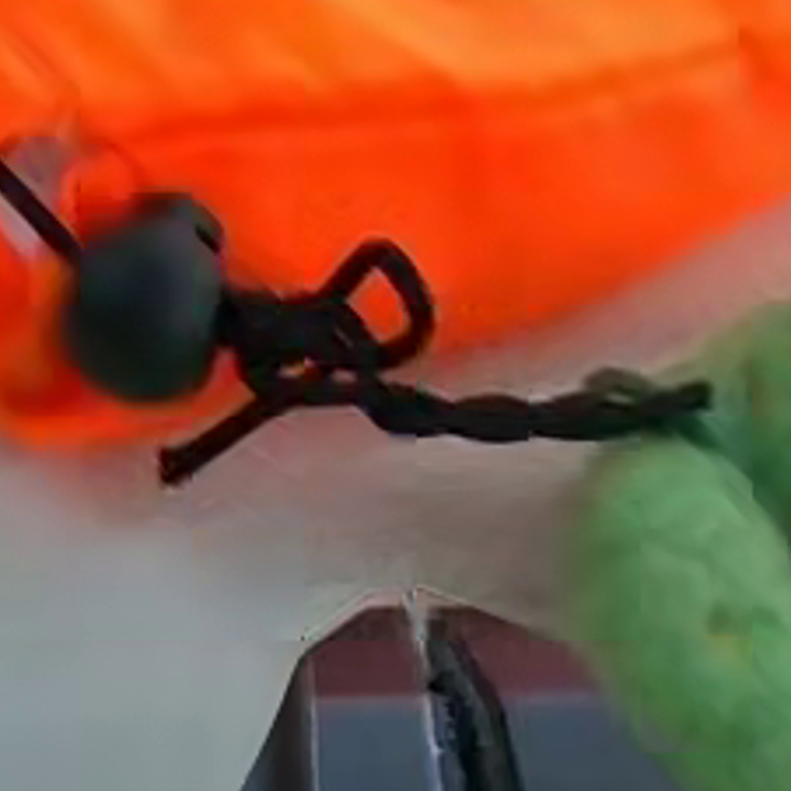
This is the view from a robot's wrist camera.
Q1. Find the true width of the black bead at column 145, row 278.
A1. 1.4 cm

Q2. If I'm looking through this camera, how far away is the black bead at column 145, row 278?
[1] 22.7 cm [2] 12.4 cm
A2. [2] 12.4 cm

